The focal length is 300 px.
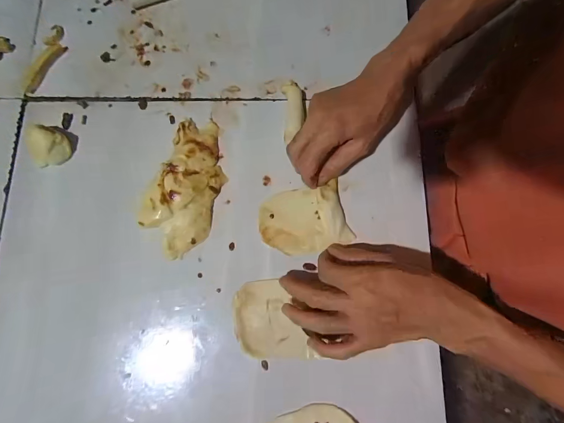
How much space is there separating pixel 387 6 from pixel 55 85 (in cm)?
48.6

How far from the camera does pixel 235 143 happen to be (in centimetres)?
36.5

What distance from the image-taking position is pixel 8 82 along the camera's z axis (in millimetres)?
382

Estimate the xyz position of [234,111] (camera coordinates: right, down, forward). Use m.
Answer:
(-0.059, -0.126, 0.374)

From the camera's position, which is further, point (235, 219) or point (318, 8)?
point (318, 8)

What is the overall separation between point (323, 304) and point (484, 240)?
18.2 centimetres

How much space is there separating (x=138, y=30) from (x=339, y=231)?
1.225ft

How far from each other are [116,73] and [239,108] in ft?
0.546

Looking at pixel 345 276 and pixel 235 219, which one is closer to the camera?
pixel 345 276

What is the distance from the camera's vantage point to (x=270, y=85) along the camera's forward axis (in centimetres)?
37.9

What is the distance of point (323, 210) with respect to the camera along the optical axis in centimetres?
34.4

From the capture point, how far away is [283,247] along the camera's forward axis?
0.338m

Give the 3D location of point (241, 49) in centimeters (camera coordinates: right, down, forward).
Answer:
(-5.3, -21.3, 39.2)

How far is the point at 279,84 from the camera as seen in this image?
1.237ft

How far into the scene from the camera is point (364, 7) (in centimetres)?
46.2

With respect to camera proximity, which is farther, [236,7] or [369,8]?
[369,8]

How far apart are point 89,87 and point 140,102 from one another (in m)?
0.069

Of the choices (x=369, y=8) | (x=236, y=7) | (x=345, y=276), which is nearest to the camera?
(x=345, y=276)

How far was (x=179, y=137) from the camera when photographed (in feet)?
1.167

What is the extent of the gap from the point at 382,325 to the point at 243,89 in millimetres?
313

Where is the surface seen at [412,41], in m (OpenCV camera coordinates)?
(0.130, -0.168, 0.295)

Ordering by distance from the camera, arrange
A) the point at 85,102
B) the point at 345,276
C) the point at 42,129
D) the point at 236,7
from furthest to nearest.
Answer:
the point at 236,7, the point at 85,102, the point at 42,129, the point at 345,276

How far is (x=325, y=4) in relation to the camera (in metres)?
0.457
